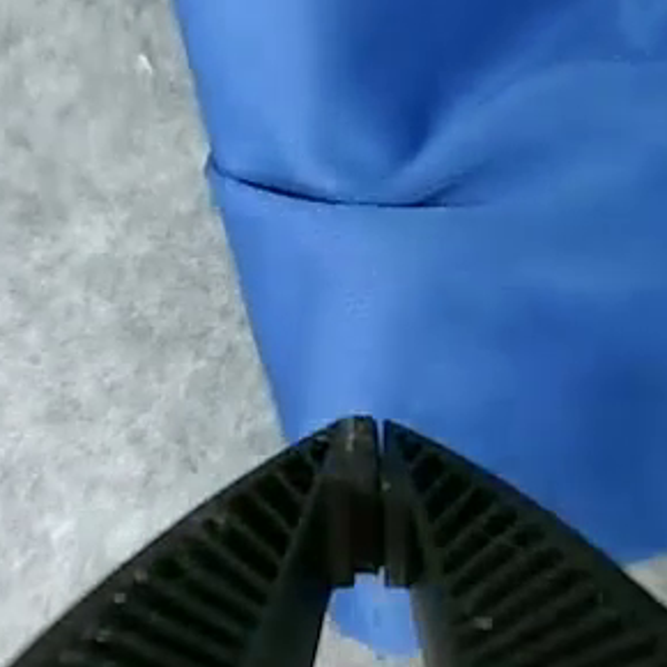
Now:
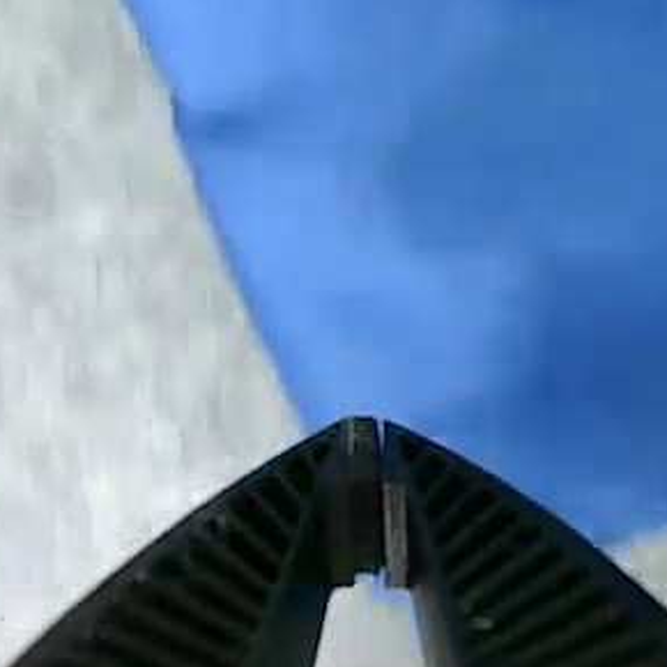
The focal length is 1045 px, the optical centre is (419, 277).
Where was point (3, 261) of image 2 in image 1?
[2, 283]
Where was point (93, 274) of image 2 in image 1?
[82, 299]
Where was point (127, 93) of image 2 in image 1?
[134, 133]
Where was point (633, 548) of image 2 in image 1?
hidden
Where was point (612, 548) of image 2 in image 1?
hidden
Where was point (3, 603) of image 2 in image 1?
out of view
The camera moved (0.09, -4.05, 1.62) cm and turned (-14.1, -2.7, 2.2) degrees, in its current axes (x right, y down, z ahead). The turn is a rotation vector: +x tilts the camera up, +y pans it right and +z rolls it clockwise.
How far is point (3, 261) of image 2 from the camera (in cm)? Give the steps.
Match in image 1: (2, 283)
Lens distortion: small
Without the rotation = (2, 283) rotated by (14.1, 2.7, -2.2) degrees = (43, 39)
Parallax in y = 39 - 261 = -222 px
Pixels from centre = 39 - 277 = -238 px
Depth = (focal length * move down - pixels from centre * move ahead) / parallax = (1045 * (-4.05) - (-238) * 1.62) / (-222) = (-4232.25 - (-385.56)) / (-222) = -3846.69 / (-222) = 17.3 cm
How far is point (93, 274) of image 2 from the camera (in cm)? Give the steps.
Match in image 1: (82, 299)
Lens distortion: small
Without the rotation = (82, 299) rotated by (14.1, 2.7, -2.2) degrees = (125, 52)
Parallax in y = 52 - 274 = -222 px
Pixels from centre = 52 - 277 = -225 px
Depth = (focal length * move down - pixels from centre * move ahead) / parallax = (1045 * (-4.05) - (-225) * 1.62) / (-222) = (-4232.25 - (-364.5)) / (-222) = -3867.75 / (-222) = 17.4 cm
